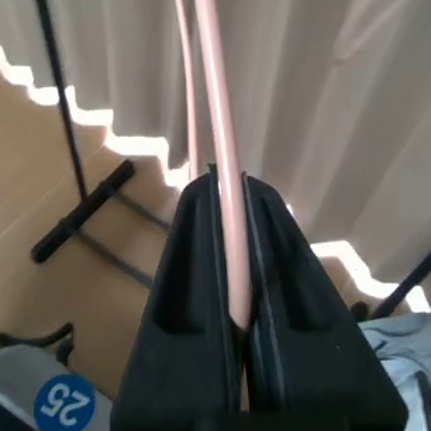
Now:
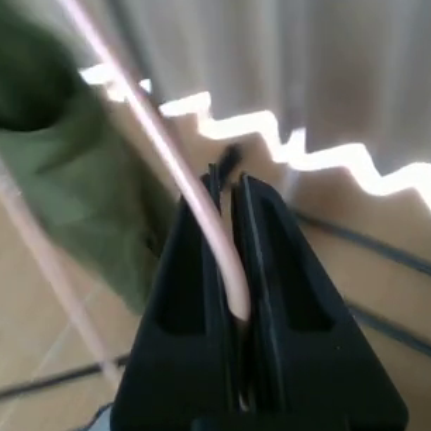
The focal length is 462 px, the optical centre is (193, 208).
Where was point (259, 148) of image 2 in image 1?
[155, 170]
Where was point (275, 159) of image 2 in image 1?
[166, 182]
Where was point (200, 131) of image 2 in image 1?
[106, 143]
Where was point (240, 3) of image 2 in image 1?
[150, 34]
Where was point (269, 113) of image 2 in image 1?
[165, 141]
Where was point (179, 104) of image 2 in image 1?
[88, 115]
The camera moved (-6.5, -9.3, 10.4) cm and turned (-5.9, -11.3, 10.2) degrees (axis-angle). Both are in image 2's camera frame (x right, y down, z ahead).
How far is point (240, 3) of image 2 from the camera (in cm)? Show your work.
In image 1: (150, 34)
Lens distortion: small
Corrected for the turn = (150, 34) rotated by (5.9, 11.3, -10.2) degrees = (205, -19)
Parallax in x = 205 - 240 = -35 px
Pixels from centre = 205 - 193 = 12 px
Depth = (focal length * move right - pixels from centre * move ahead) / parallax = (462 * (-6.5) - 12 * 10.4) / (-35) = (-3003 - 124.8) / (-35) = -3127.8 / (-35) = 89.4 cm
